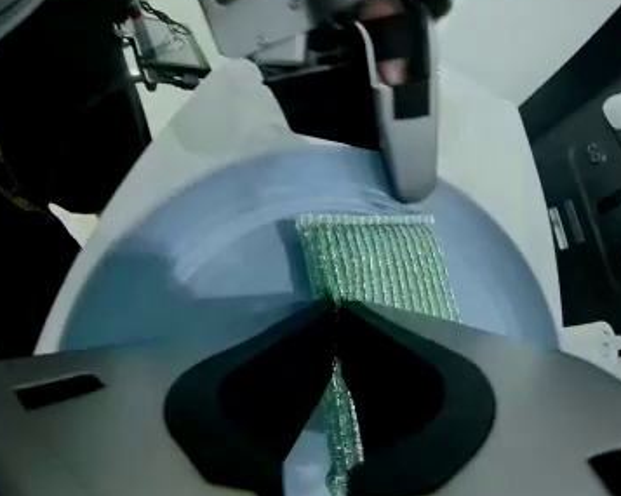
Question: Tell me the distance from the viewpoint to pixel (470, 187).
Answer: 314 millimeters.

Question: Can you estimate how far pixel (298, 39) is from pixel (369, 60)?
Answer: 36 millimeters.

Question: Say the depth of pixel (211, 103).
Answer: 240 millimeters.

Question: camera to pixel (560, 145) longer than camera to pixel (298, 39)? Write 1 for yes and 0 for no.
Answer: 1

Question: What is the depth value of pixel (369, 60)?
Answer: 97 millimeters.

Question: How far back from the lens is pixel (260, 14)?
Answer: 88 millimeters.

Question: In this image, is pixel (477, 119) over 200 millimeters away from the camera? Write 1 for yes and 0 for no.
Answer: 1

